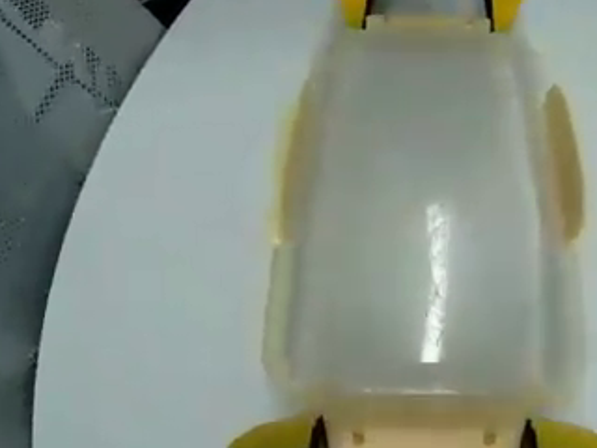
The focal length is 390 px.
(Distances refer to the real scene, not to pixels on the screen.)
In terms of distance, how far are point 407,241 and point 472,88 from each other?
82 millimetres

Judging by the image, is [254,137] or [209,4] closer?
[254,137]

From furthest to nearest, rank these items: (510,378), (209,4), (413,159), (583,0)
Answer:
(209,4) → (583,0) → (413,159) → (510,378)

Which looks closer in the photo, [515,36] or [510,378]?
[510,378]

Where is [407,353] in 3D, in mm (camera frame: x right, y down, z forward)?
(35, 43, 123)

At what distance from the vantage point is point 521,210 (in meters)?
0.130

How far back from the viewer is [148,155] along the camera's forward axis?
200 millimetres

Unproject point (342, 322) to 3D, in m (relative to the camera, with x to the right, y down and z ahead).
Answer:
(0.014, 0.034, 0.133)

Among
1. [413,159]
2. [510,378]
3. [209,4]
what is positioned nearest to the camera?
[510,378]

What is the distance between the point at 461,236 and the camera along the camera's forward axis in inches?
5.24

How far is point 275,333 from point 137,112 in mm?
160

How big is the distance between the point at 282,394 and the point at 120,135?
173mm

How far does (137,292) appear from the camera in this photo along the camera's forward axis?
167mm

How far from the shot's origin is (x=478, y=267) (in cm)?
12.6

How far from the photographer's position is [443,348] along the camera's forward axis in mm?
120

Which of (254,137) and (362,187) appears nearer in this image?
(362,187)

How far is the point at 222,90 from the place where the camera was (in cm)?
20.4

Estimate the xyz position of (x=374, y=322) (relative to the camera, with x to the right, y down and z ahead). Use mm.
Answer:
(25, 33, 130)

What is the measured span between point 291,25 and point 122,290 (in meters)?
0.169

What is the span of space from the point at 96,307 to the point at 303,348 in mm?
109

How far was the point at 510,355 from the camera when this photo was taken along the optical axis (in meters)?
0.111

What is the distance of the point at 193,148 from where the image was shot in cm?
19.2

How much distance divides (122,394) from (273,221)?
4.00 inches
